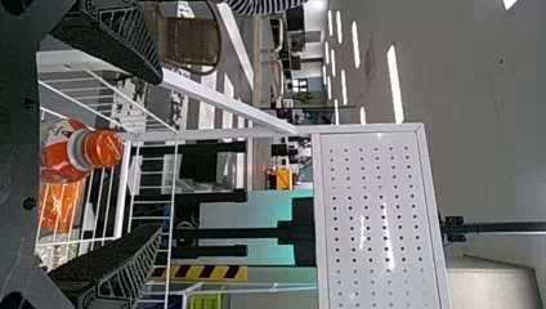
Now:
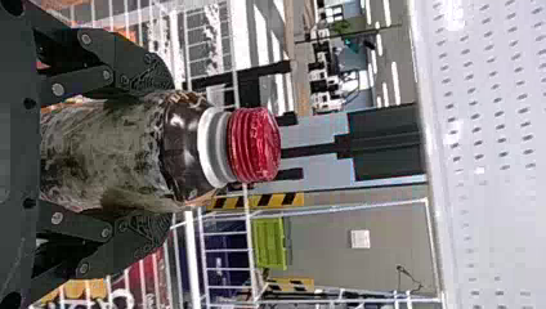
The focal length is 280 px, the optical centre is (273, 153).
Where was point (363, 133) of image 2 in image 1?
[304, 221]
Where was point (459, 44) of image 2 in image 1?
[346, 213]
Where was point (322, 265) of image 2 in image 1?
out of view
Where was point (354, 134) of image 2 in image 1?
[296, 222]
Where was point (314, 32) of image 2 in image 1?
[280, 101]
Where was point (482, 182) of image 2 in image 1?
out of view
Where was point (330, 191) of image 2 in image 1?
[274, 267]
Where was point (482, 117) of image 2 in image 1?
[360, 274]
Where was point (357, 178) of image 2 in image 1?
[296, 262]
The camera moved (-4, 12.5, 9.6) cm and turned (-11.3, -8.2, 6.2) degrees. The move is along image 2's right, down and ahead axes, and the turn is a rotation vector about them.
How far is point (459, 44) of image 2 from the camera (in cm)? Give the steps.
Same point in image 1: (346, 213)
Lens distortion: small
Without the rotation = (346, 213) rotated by (11.3, 8.2, -6.2) degrees = (392, 148)
Parallax in y = 148 - 44 = 104 px
Pixels from centre = 148 - 153 = -5 px
Depth = (focal length * move down - pixels from centre * move ahead) / parallax = (280 * 12.5 - (-5) * 9.6) / 104 = (3500 - (-48)) / 104 = 3548 / 104 = 34.1 cm
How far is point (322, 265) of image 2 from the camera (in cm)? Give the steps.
Same point in image 1: out of view, so can't triangulate
Depth: about 198.4 cm
